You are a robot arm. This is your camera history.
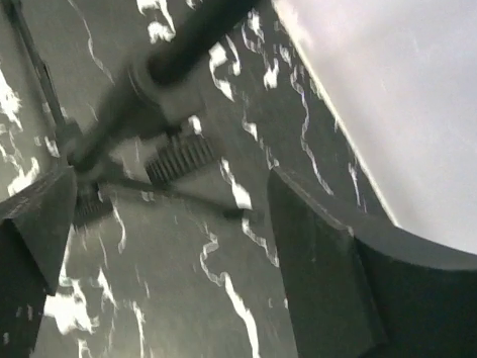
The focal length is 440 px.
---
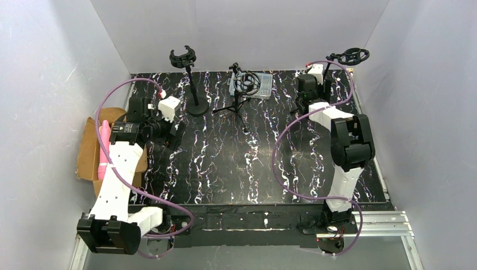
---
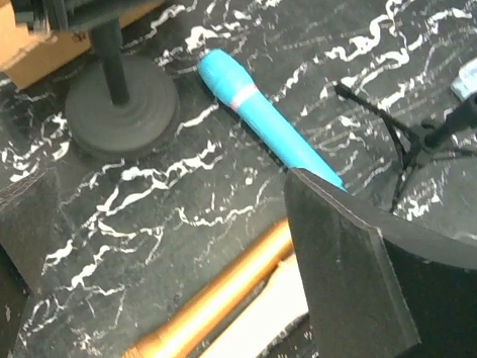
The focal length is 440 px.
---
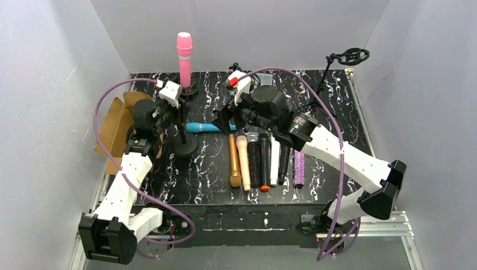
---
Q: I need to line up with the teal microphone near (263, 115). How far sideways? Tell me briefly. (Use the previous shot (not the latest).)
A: Looks like 104 millimeters right.
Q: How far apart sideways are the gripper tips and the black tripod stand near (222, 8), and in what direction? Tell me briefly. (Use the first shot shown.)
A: 16 millimeters right, roughly.
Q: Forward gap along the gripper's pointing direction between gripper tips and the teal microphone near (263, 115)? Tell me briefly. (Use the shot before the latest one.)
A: Close to 222 millimeters.
